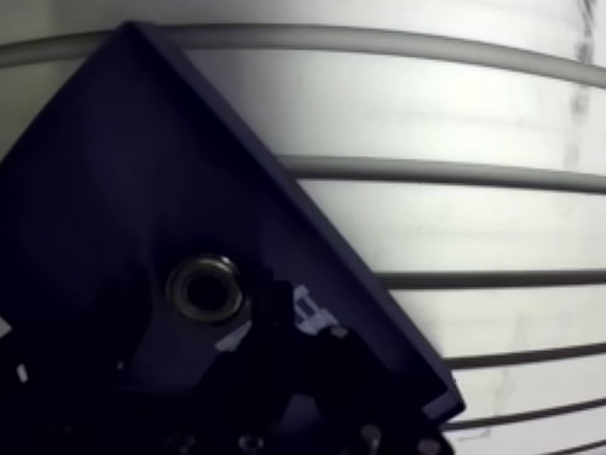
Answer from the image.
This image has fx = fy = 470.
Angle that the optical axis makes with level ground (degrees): 66°
